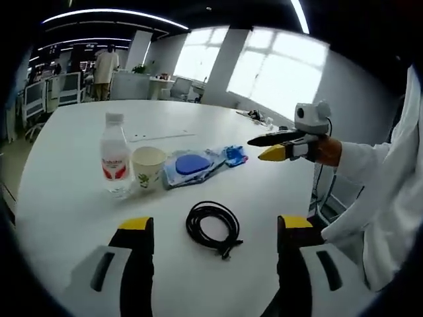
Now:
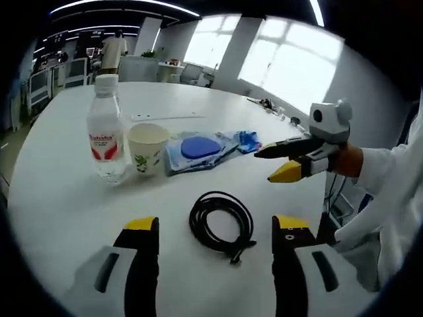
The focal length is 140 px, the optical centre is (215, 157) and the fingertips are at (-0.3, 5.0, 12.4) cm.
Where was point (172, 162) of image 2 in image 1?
[169, 178]
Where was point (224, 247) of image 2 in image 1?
[216, 244]
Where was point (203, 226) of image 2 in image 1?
[198, 229]
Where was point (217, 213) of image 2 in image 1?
[208, 219]
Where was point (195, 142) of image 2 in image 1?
[188, 159]
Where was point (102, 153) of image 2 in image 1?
[113, 174]
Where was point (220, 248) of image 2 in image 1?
[213, 246]
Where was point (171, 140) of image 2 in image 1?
[167, 159]
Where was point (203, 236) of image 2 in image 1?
[198, 237]
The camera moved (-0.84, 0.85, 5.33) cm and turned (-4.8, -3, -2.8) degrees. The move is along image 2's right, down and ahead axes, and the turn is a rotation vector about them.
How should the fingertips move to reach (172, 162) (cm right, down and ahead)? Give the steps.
In image 1: (169, 178)
Lens distortion: small
Corrected for the turn = (169, 178) rotated by (4.8, 3, 2.8) degrees = (177, 164)
Disparity in x = 177 - 172 = 5 px, too small to triangulate
Depth by eye ≈ 27.0 cm
Right of the camera ≈ -8.8 cm
Down from the camera ≈ 0.9 cm
From the fingertips = (right, down, depth) - fingertips = (-8.8, 0.9, 27.0) - (-0.3, 5.0, 12.4) = (-8.5, -4.1, 14.6) cm
Between the fingers? no
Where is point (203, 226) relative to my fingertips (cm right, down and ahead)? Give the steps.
In image 1: (198, 229)
Lens distortion: too large to triangulate
Depth by eye ≈ 19.1 cm
Right of the camera ≈ -1.8 cm
Down from the camera ≈ 10.4 cm
From the fingertips = (right, down, depth) - fingertips = (-1.8, 10.4, 19.1) - (-0.3, 5.0, 12.4) = (-1.5, 5.4, 6.7) cm
Between the fingers? no
